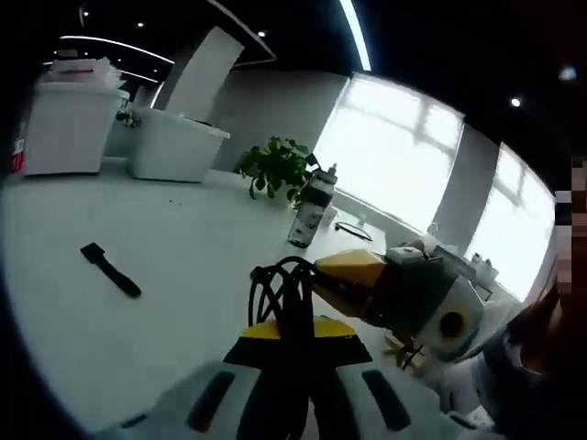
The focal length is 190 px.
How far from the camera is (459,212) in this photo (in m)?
1.756

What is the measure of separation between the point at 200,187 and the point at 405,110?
2579mm

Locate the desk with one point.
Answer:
(138, 230)

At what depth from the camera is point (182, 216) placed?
405 millimetres

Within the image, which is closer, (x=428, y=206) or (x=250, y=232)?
(x=250, y=232)

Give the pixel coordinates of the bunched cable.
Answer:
(280, 283)

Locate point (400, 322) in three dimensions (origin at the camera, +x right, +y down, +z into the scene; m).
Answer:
(0.087, 0.086, 0.136)

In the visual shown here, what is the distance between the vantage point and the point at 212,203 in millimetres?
570

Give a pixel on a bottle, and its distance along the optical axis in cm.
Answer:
[312, 211], 50.4 cm

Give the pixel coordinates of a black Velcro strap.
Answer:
(110,269)

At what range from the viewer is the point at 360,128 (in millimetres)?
2229

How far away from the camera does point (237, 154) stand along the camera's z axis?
299.2 cm

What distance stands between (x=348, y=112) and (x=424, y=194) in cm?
146.8

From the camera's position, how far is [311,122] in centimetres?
244.7

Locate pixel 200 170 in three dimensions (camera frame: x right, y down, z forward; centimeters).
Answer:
(-39.8, -21.3, 68.1)

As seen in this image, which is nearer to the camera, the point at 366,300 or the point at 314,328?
the point at 314,328

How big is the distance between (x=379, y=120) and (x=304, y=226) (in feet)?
7.666

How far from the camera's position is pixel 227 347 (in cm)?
17.0

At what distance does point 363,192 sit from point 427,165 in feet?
3.043

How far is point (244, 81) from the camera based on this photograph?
2942 mm

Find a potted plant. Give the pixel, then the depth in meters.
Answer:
[275,166], 0.835 meters

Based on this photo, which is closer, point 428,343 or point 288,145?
point 428,343
